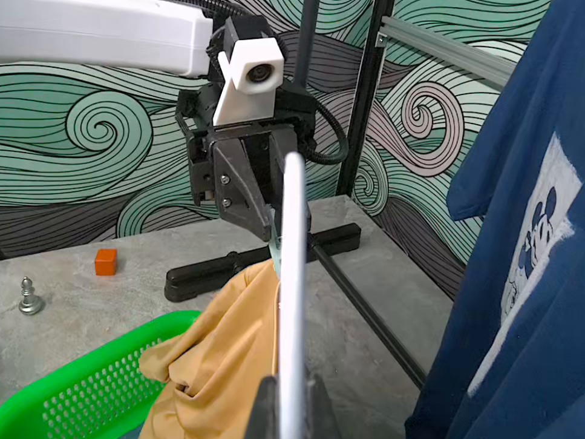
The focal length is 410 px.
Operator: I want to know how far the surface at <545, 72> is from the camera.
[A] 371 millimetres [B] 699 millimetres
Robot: A
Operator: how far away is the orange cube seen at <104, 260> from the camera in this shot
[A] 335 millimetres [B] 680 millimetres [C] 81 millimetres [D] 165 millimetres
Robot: B
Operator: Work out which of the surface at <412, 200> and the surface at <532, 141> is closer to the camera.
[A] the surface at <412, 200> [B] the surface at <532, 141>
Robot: B
